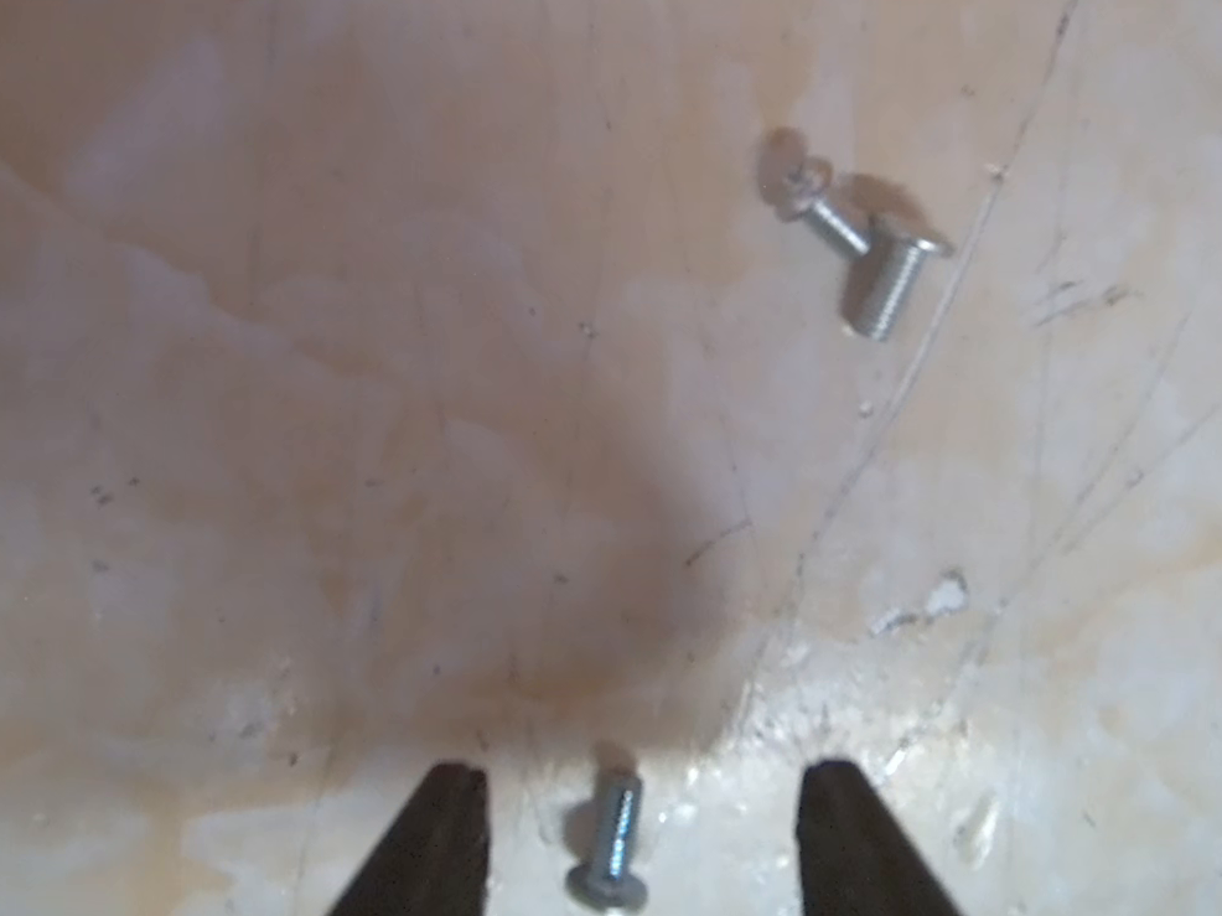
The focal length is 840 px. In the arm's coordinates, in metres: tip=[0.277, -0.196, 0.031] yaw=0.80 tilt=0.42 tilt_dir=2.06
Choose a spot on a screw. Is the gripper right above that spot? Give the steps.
Screw: pixel (609, 890)
Spot straight below the gripper: (612, 711)
Error right in the image ≈ 0.000 m
Error up in the image ≈ -0.025 m
Image right, in the arm's axes = (cos(yaw), sin(yaw)) = (cos(0.80), sin(0.80)) = (0.697, 0.717)
Image up, in the arm's axes = (-sin(yaw), cos(yaw)) = (-0.717, 0.697)
Move = error right * image right + error up * image up = 0.000 * (0.697, 0.717) + (-0.025) * (-0.717, 0.697) = (0.018, -0.017) m
New position = tip + move = (0.277, -0.196) + (0.018, -0.017) = (0.295, -0.213) m
Distance to move = sqrt(0.018^2 + (-0.017)^2) = 0.025 m
Lined up (within 0.02 m)? 0.025 >= 0.02, so no
